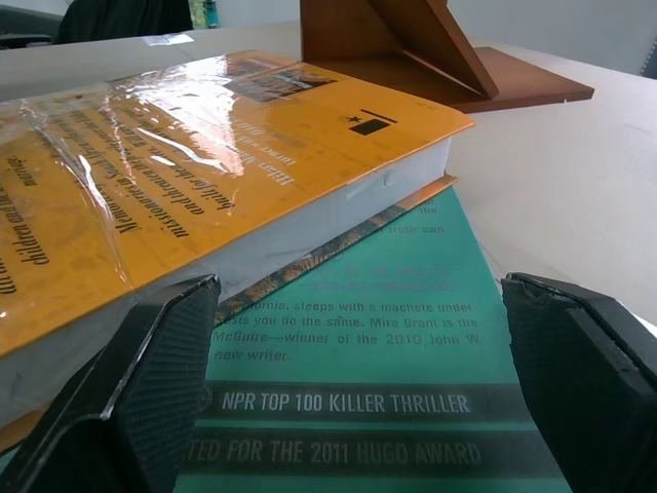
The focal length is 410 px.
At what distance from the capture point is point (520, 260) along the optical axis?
16.1 cm

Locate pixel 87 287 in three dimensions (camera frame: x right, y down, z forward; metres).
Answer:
(-0.057, 0.010, 0.097)

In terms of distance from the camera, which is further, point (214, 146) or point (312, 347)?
point (214, 146)

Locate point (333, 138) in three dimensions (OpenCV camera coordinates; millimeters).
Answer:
(5, -47, 175)

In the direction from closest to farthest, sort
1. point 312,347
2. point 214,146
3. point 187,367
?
point 187,367, point 312,347, point 214,146

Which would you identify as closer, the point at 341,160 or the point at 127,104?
the point at 341,160

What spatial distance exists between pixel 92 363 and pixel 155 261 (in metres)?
0.046

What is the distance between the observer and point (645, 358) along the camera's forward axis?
2.42 inches

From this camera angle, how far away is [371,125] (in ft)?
0.611

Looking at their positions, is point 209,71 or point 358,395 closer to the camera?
point 358,395

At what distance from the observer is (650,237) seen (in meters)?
0.175

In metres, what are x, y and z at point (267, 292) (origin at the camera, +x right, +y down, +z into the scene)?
(-0.018, 0.015, 0.132)

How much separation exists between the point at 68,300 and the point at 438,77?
345 millimetres

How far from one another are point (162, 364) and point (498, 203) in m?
0.174

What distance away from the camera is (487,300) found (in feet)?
0.422

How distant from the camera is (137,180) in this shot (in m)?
0.138

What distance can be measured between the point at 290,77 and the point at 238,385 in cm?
21.3

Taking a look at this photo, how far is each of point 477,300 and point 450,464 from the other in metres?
0.055

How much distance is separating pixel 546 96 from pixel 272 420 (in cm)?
33.4

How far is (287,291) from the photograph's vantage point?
13.3 centimetres

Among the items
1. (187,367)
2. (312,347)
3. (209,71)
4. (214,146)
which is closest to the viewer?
(187,367)

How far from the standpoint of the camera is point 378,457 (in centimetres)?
9.1

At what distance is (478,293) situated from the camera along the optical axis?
0.431 feet
